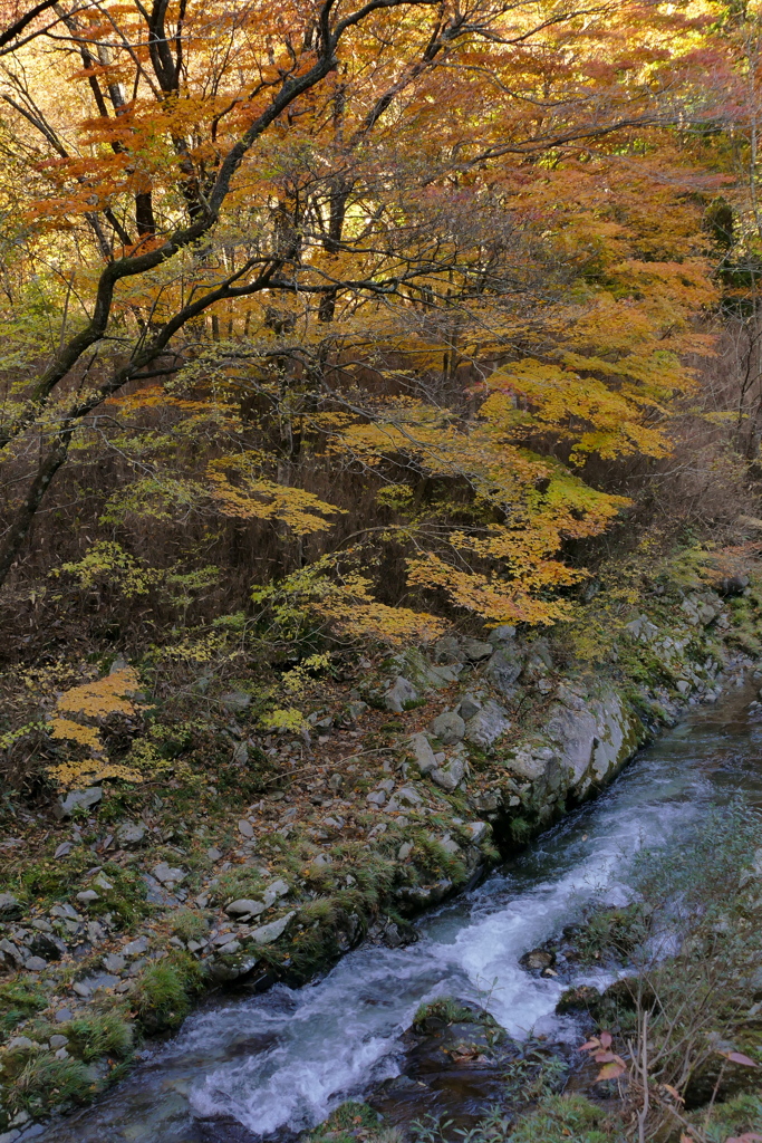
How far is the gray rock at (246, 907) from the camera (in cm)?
516.4
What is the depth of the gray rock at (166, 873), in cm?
538.3
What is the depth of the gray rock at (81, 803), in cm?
548.4
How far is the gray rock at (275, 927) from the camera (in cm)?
500.8
